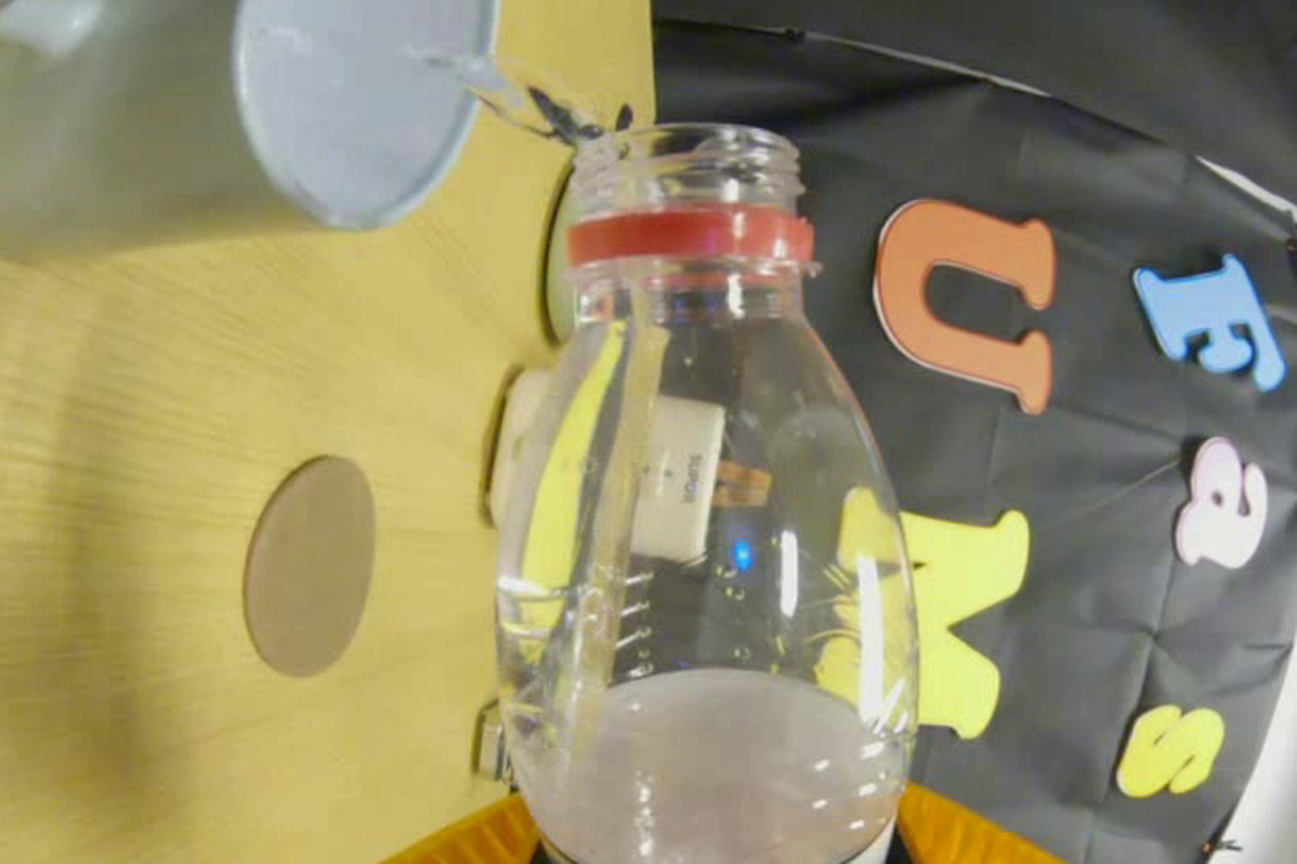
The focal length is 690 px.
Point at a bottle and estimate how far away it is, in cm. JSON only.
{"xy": [705, 606], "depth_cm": 8.4}
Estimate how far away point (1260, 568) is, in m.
1.019
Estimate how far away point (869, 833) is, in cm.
9.4
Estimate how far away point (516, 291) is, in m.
0.406
